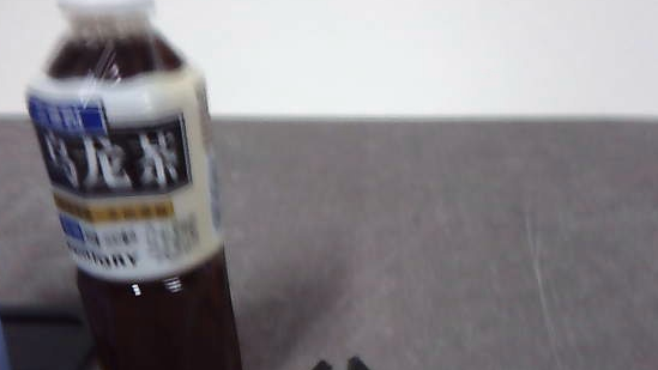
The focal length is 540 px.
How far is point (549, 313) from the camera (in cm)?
34.9
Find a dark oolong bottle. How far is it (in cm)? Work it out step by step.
Pixel: (140, 216)
Edges: (58, 215), (215, 189)
Span in pixels = √((215 - 58)² + (215 - 189)²) = 159 px
Real span ≈ 5.8 cm
Distance from the camera = focal length · real span / span in pixels = 540 · 5.8 / 159 = 19.7 cm
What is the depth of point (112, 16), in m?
0.18
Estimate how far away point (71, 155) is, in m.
0.18
